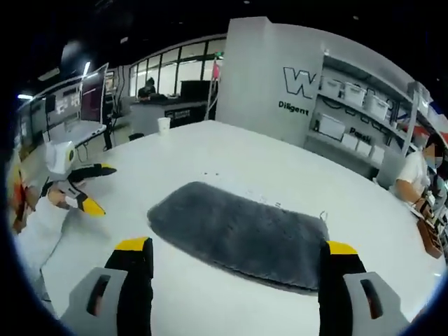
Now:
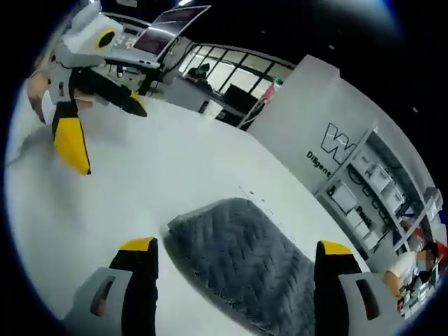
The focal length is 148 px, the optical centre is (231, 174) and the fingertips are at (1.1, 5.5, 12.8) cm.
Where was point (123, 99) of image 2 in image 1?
[99, 173]
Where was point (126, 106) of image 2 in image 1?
[102, 174]
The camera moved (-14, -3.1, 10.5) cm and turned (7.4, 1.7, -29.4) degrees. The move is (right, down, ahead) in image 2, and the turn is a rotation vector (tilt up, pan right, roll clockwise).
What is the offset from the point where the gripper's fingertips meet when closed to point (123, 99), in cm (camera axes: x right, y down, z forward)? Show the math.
Same point in image 1: (99, 173)
Lens distortion: too large to triangulate
Estimated depth ≈ 15.3 cm
Right of the camera ≈ -16.0 cm
Down from the camera ≈ -11.1 cm
From the fingertips = (right, down, depth) − fingertips = (-16.0, -11.1, 15.3) − (1.1, 5.5, 12.8) = (-17.1, -16.6, 2.5) cm
If I closed now, would that point be between the fingertips? no
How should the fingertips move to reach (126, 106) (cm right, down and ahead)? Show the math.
Same point in image 1: (102, 174)
Lens distortion: too large to triangulate
Estimated depth ≈ 16.2 cm
Right of the camera ≈ -15.8 cm
Down from the camera ≈ -10.3 cm
From the fingertips = (right, down, depth) − fingertips = (-15.8, -10.3, 16.2) − (1.1, 5.5, 12.8) = (-16.9, -15.8, 3.4) cm
If I closed now, would that point be between the fingertips? no
